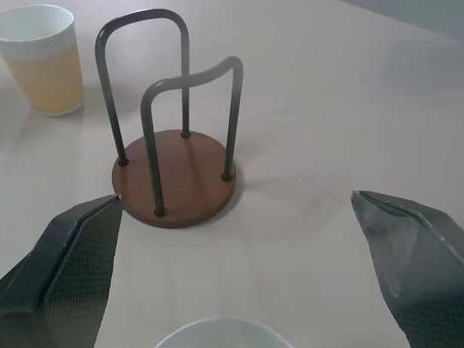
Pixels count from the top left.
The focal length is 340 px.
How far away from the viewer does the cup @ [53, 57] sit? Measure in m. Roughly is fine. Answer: 0.30 m
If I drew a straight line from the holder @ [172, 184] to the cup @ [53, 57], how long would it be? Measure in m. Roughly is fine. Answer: 0.16 m
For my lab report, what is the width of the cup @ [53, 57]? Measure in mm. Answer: 61 mm
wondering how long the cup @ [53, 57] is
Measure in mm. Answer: 102 mm
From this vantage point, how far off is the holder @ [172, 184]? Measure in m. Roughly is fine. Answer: 0.28 m
